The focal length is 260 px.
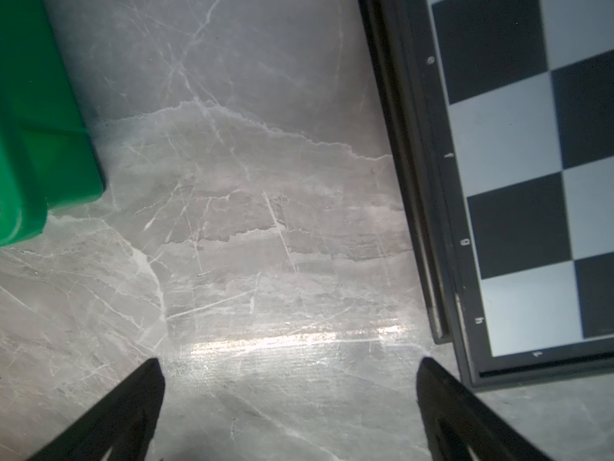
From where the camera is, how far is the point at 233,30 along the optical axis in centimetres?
14.0

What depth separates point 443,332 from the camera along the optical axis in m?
0.161

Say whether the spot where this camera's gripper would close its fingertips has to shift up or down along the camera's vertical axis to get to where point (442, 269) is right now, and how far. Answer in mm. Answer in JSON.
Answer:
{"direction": "up", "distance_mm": 33}

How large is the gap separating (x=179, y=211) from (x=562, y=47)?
19.5 centimetres

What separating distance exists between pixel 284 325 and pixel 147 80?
0.167m

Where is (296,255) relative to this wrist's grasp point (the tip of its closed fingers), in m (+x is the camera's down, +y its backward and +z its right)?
(-0.034, -0.068, -0.001)

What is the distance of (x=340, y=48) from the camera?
0.138 meters

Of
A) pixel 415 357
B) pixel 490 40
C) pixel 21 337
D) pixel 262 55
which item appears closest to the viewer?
pixel 490 40

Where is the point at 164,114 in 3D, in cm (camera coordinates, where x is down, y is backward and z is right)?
(-6.6, -15.2, -8.8)

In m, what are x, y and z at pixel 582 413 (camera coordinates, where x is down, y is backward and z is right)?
(0.103, -0.171, 0.166)

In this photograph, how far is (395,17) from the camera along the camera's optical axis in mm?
102

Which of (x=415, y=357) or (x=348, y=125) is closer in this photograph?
(x=348, y=125)

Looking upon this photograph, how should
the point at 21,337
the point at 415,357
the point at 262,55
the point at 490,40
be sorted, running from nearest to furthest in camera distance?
the point at 490,40 → the point at 262,55 → the point at 415,357 → the point at 21,337

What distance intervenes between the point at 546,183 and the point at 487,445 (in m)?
0.095

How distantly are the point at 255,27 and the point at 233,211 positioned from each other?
3.83 inches

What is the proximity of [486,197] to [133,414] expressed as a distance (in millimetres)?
148

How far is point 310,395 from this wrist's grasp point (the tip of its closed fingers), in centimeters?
10.6

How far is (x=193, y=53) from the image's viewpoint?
0.471 ft

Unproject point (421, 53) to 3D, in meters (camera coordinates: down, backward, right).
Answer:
(-0.065, -0.104, 0.045)

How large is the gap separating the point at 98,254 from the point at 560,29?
267mm

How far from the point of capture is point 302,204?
0.157 metres

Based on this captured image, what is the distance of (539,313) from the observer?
0.121 meters

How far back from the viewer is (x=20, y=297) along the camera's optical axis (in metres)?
0.188

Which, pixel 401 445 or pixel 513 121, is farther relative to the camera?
pixel 401 445

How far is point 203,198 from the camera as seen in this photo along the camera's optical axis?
0.527 feet

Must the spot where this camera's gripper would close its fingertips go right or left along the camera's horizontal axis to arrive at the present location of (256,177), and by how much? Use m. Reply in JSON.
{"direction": "left", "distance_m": 0.025}

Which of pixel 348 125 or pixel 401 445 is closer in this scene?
pixel 348 125
